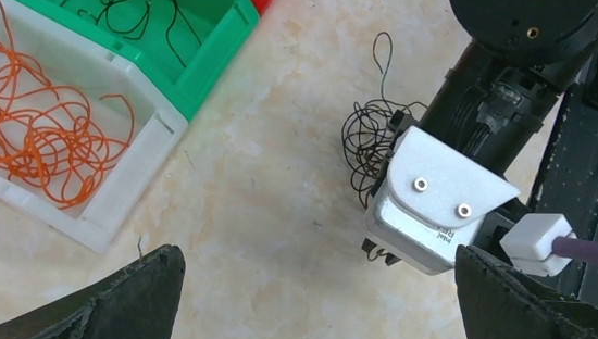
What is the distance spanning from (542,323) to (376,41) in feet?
1.370

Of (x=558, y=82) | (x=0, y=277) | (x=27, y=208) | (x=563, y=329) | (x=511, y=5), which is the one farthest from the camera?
(x=0, y=277)

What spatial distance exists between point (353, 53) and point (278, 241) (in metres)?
0.203

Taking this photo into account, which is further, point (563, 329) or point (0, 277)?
point (0, 277)

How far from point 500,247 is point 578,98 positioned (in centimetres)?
39.0

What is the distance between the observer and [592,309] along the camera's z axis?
9.9 cm

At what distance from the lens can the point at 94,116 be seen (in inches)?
15.58

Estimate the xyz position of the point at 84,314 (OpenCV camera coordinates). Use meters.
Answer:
(-0.042, 0.028, 0.091)

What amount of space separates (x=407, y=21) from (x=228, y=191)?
0.854 ft

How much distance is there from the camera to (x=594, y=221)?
0.432 metres

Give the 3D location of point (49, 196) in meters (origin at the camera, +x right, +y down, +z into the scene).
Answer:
(-0.187, 0.020, 0.357)

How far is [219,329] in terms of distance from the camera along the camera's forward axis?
35.2 centimetres

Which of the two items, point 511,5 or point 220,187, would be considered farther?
point 220,187

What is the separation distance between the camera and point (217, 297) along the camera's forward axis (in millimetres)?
361

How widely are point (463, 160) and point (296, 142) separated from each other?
245mm

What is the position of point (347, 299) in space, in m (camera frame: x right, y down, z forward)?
(0.039, 0.106, 0.375)

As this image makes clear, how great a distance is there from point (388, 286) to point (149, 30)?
30.8 cm

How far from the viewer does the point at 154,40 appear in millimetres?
430

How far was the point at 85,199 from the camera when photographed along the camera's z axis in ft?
1.166

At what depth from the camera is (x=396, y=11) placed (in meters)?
0.492

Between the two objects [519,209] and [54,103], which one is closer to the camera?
[519,209]

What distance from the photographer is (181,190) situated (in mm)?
388

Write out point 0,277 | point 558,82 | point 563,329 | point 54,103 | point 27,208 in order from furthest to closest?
1. point 54,103
2. point 0,277
3. point 27,208
4. point 558,82
5. point 563,329
